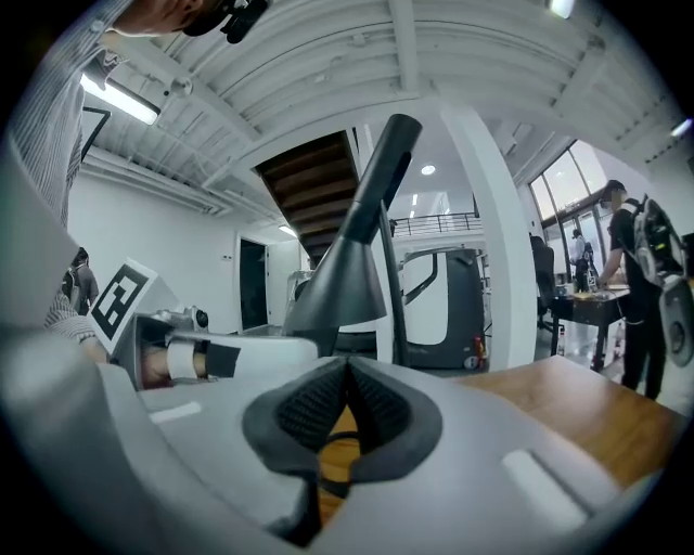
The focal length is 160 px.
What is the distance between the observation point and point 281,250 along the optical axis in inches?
147.18

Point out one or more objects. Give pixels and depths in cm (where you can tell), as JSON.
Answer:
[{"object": "thin upright stem", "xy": [396, 282], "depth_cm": 16.8}, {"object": "wooden table", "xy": [575, 407]}]

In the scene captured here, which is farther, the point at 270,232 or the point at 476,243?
the point at 476,243

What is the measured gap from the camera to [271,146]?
1.46 meters

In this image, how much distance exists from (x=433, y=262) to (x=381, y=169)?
4.438 ft

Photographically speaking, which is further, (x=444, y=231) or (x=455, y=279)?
(x=444, y=231)

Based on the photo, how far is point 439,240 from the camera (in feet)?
20.99

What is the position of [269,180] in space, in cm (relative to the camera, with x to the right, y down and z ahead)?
(-113.1, -139.0, 203.8)

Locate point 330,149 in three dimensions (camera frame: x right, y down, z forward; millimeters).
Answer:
(-212, -1527, 1665)

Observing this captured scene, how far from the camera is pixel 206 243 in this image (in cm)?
236.4

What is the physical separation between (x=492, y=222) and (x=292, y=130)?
1951mm

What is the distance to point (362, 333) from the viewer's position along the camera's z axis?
6.291ft

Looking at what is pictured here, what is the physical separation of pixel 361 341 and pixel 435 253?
1286mm

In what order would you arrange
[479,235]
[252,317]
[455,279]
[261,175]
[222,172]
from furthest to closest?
[479,235] → [252,317] → [261,175] → [222,172] → [455,279]

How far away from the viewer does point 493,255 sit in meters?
0.89

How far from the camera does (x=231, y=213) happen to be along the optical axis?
111.28 inches

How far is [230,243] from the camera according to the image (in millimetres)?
2823

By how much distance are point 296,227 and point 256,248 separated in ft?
5.33
